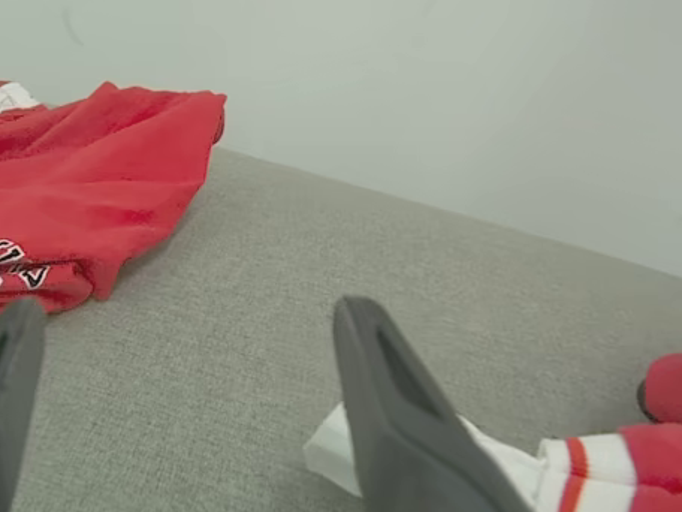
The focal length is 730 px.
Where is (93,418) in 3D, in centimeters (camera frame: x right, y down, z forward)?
(-8.1, 5.4, 22.7)

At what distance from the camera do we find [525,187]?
0.652 meters

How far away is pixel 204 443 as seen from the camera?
0.233 m

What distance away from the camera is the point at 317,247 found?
14.51 inches

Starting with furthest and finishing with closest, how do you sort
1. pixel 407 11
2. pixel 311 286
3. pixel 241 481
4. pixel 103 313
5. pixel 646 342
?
1. pixel 407 11
2. pixel 646 342
3. pixel 311 286
4. pixel 103 313
5. pixel 241 481

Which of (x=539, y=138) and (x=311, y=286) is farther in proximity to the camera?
(x=539, y=138)

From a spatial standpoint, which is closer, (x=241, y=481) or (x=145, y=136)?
(x=241, y=481)

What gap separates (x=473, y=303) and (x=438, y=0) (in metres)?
0.323

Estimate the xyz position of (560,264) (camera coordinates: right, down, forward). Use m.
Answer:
(0.120, 0.005, 0.444)

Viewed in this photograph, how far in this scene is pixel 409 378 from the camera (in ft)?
0.300

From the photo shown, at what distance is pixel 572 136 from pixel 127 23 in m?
0.375

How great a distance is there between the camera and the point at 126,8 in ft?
1.972

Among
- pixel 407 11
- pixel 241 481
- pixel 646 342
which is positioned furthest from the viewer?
pixel 407 11

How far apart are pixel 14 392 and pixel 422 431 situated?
0.049 metres

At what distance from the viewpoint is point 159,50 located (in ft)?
2.014

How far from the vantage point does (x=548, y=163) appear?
2.114ft

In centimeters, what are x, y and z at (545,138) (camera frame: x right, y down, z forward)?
(15.9, -9.3, 63.7)

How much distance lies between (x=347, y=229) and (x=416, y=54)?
26.3 cm

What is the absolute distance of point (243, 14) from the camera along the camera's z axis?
603 millimetres

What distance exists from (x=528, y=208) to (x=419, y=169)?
9.6cm

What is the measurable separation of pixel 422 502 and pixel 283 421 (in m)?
0.180

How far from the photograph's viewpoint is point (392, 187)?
65.3 cm

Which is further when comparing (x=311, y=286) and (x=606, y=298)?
(x=606, y=298)
